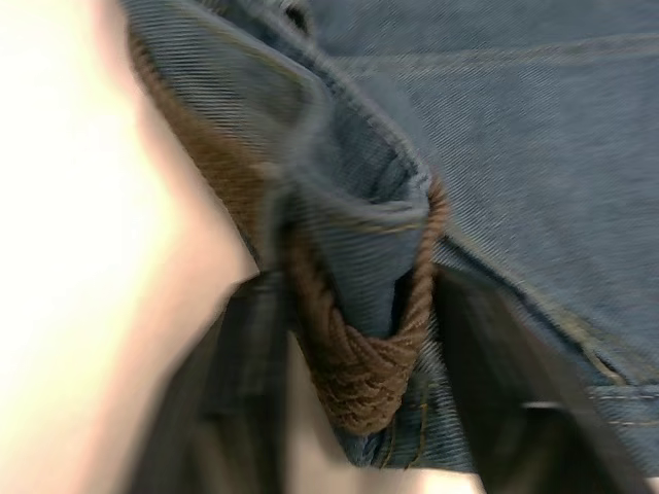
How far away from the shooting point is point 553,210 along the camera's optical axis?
0.466 feet

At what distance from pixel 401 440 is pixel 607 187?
123mm

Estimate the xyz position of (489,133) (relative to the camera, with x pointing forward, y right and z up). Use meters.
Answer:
(0.149, 0.060, 0.041)

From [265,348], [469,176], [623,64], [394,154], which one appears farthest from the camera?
[623,64]

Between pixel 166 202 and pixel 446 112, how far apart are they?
106 mm

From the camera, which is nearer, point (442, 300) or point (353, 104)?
point (442, 300)

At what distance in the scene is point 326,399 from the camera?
0.09 metres

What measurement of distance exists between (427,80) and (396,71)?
0.042ft

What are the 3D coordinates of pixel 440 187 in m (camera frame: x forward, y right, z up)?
(0.097, 0.027, 0.013)

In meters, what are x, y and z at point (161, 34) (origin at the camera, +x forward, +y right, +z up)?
(0.122, -0.052, 0.064)

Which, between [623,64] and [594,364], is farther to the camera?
[623,64]

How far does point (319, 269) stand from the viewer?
8.3 cm

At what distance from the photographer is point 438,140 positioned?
0.474 ft

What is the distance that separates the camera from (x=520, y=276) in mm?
122

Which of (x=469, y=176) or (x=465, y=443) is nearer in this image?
(x=465, y=443)

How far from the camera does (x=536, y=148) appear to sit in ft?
0.49

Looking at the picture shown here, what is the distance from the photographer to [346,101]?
112mm

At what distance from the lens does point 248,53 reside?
0.12m

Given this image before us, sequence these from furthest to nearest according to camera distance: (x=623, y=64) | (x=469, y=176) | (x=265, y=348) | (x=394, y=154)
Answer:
(x=623, y=64)
(x=469, y=176)
(x=394, y=154)
(x=265, y=348)

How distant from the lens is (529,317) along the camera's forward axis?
119 mm

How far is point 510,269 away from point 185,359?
0.10 meters

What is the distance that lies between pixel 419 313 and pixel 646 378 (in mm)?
89

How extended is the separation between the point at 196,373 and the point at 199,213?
2.93 inches
